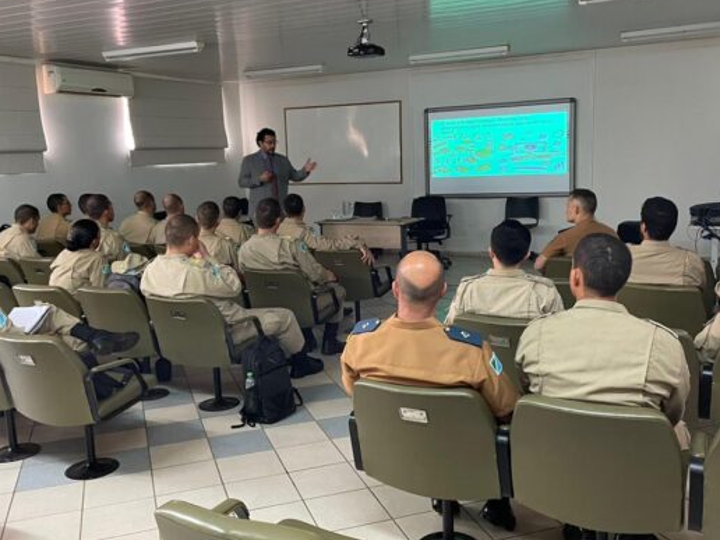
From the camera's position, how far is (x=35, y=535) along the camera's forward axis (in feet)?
9.48

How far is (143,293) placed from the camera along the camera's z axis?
424 centimetres

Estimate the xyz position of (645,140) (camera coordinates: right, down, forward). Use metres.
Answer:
(3.62, -1.65, 8.32)

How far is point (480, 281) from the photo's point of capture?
3.27 m

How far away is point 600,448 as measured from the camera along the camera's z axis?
75.7 inches

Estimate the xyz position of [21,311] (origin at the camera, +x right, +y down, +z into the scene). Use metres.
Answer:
(-1.68, 0.21, 3.28)

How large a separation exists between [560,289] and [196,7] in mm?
3520

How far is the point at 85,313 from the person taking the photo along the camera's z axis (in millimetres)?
4326

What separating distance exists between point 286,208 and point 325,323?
1.21 meters

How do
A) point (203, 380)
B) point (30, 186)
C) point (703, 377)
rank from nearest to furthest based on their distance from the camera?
point (703, 377) → point (203, 380) → point (30, 186)

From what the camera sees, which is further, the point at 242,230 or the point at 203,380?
the point at 242,230

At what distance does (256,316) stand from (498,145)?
19.9 feet

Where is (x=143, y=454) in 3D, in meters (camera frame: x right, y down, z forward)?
(-1.19, 1.01, 3.64)

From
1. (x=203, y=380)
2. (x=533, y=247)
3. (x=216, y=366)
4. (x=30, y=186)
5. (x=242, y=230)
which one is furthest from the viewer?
(x=533, y=247)

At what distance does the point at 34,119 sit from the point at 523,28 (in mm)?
5515

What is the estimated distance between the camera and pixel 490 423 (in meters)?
2.12

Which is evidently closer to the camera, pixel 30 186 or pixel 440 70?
pixel 30 186

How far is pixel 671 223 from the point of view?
3756 millimetres

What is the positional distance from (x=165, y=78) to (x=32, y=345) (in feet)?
23.6

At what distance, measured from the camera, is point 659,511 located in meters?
1.96

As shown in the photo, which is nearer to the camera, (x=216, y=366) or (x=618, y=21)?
(x=216, y=366)

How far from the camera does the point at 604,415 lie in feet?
6.11

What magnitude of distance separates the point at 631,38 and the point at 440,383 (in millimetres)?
6418
